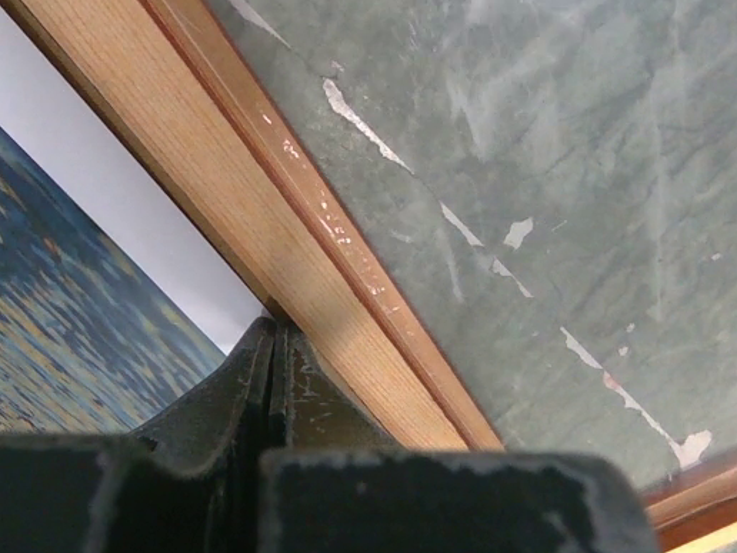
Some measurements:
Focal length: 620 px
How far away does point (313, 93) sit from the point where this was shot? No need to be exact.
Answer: 0.12 m.
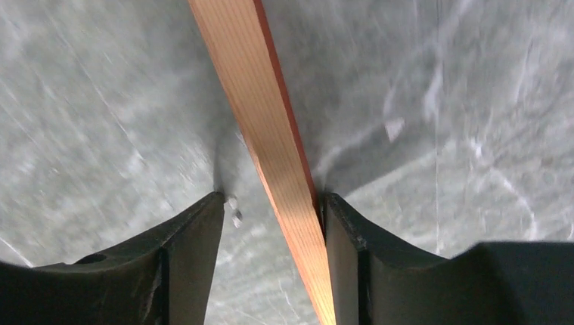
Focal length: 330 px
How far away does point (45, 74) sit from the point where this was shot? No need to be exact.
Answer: 0.11 m.
